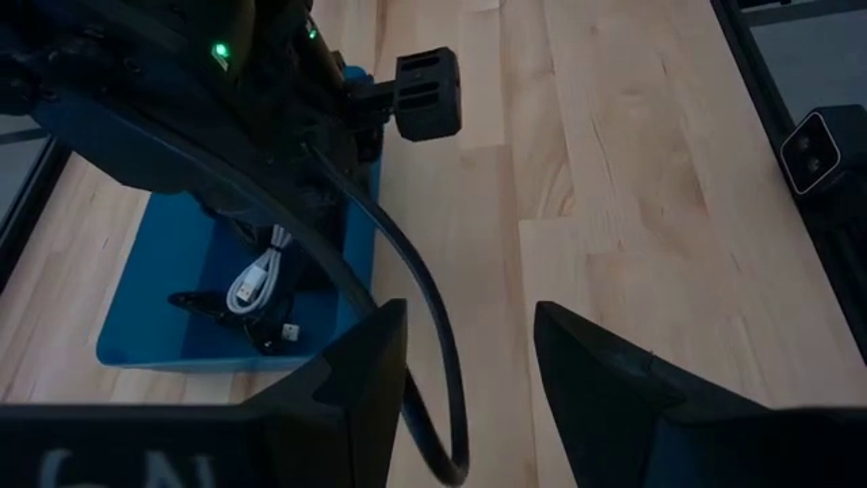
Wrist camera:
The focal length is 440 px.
Input: How far do the fingertips need to slide left or right to match up with the blue bin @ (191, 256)?
Output: Probably 23.5 centimeters to the left.
Input: What's the forward offset of the blue bin from the fingertips along the tool axis?
Output: 27.4 centimeters.
